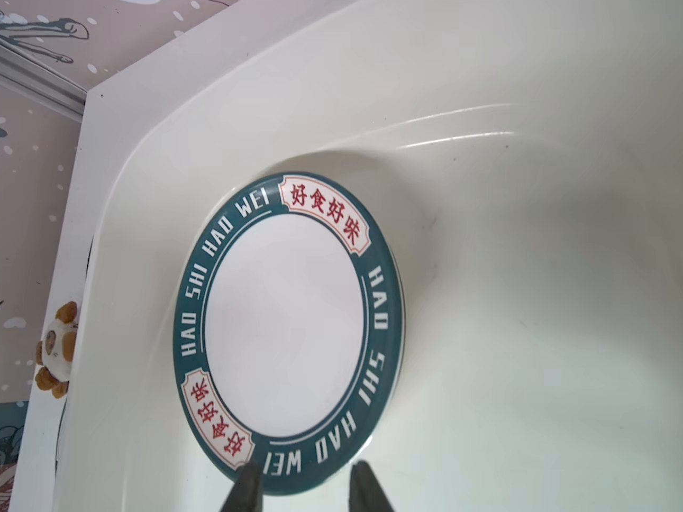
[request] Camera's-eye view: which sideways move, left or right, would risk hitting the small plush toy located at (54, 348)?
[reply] left
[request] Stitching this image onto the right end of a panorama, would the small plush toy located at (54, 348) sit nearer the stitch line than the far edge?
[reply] yes
